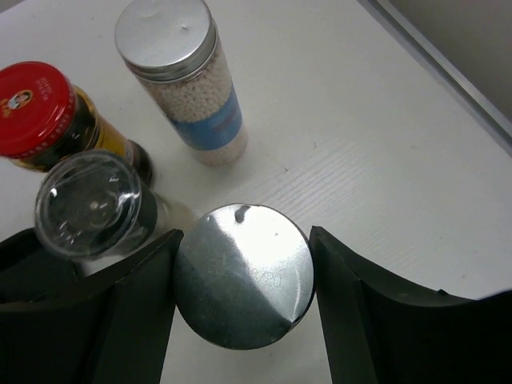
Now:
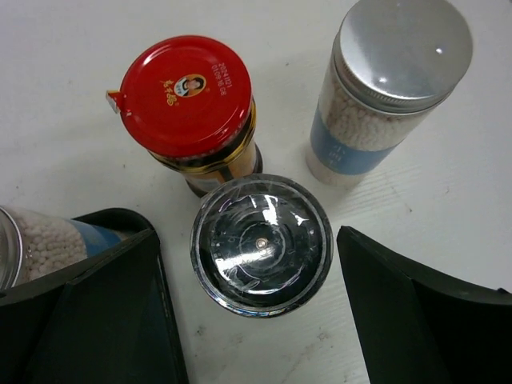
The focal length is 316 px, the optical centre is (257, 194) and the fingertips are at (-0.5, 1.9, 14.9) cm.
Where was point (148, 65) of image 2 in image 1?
out of view
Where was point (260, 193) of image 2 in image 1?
[82, 166]
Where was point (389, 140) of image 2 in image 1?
[218, 92]
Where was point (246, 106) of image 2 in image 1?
[65, 103]
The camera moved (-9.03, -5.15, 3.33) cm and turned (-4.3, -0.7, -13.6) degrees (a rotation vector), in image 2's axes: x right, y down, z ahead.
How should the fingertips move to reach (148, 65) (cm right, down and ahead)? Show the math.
In image 1: out of view, so can't triangulate
Estimated depth ~ 15.5 cm
Right of the camera = (x - centre x) * depth / focal length = (148 - 257) * 15.5 / 316 = -5.3 cm
Down from the camera = (y - centre y) * depth / focal length = (65 - 194) * 15.5 / 316 = -6.3 cm
From the fingertips = (right, down, depth) - fingertips = (-5.3, -6.3, 15.5) - (-0.5, 1.9, 14.9) = (-4.8, -8.2, 0.6) cm
Between the fingers? no
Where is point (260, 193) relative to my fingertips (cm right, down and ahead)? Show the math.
In image 1: (82, 166)
Lens distortion: small
Without the rotation = (82, 166) rotated by (4.3, 0.7, 13.6) degrees = (99, 102)
Parallax in x = 99 - 260 = -161 px
Pixels from centre = 99 - 257 = -158 px
Depth = (focal length * move right - pixels from centre * move ahead) / parallax = (316 * (-9.03) - (-158) * 3.33) / (-161) = (-2853.48 - (-526.14)) / (-161) = -2327.34 / (-161) = 14.5 cm
Right of the camera = (x - centre x) * depth / focal length = (260 - 257) * 14.5 / 316 = 0.1 cm
Down from the camera = (y - centre y) * depth / focal length = (193 - 194) * 14.5 / 316 = 0.0 cm
From the fingertips = (right, down, depth) - fingertips = (0.1, 0.0, 14.5) - (-0.5, 1.9, 14.9) = (0.6, -1.9, -0.4) cm
Between the fingers? maybe
